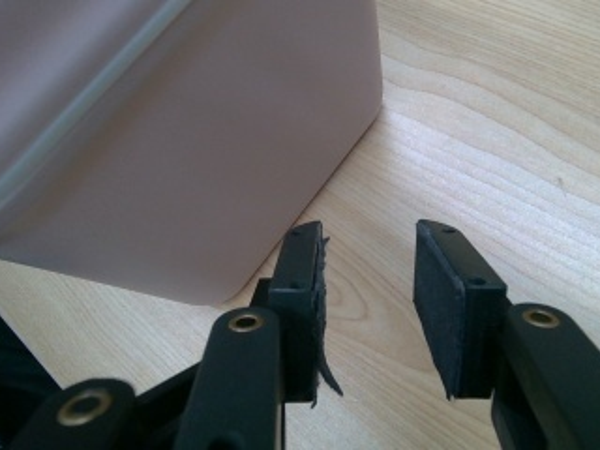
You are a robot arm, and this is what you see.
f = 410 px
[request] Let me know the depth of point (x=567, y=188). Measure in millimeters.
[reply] 175 millimeters.
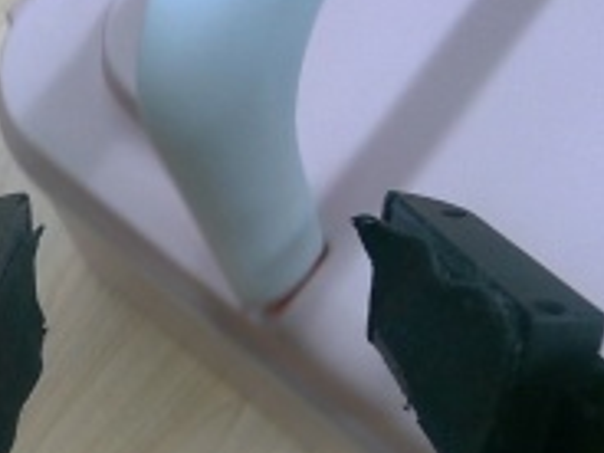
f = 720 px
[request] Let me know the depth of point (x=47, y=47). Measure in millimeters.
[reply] 159 millimeters.
